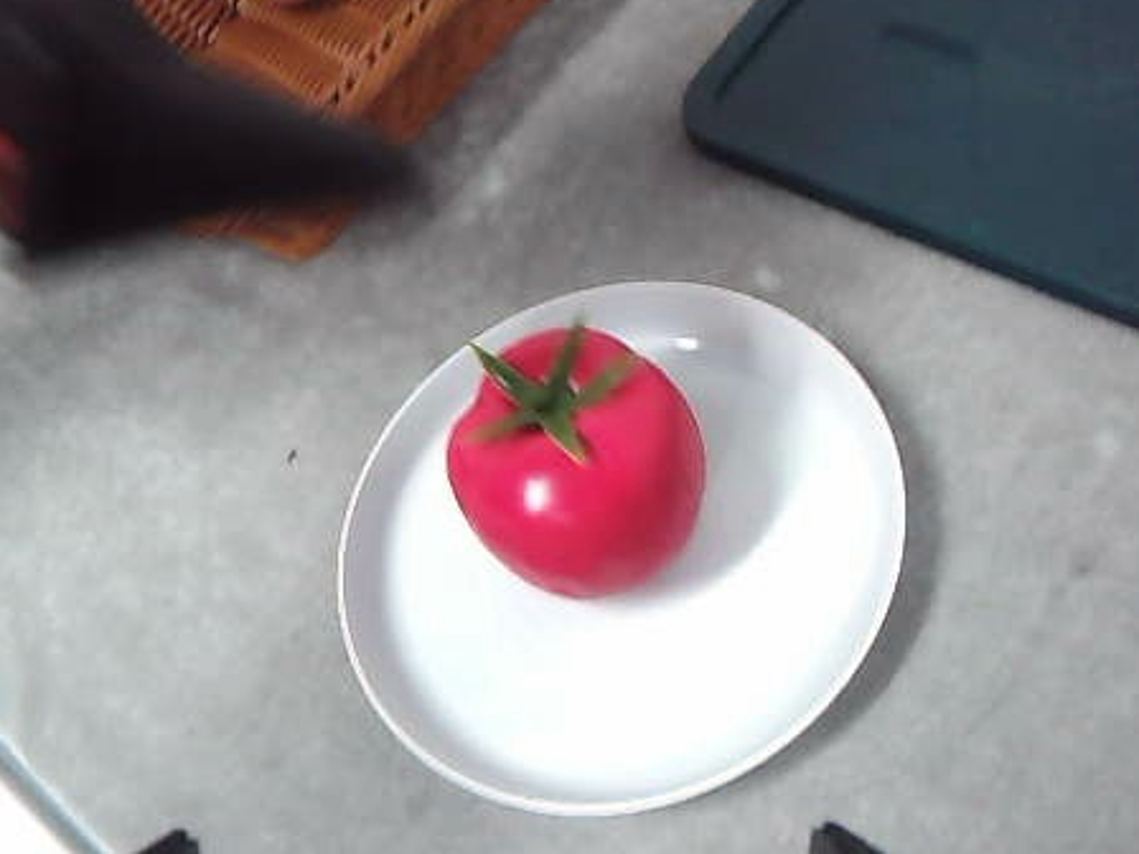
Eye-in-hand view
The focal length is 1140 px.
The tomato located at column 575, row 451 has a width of 78 millimetres.
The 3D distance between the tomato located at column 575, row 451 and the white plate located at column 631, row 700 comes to 83 millimetres.
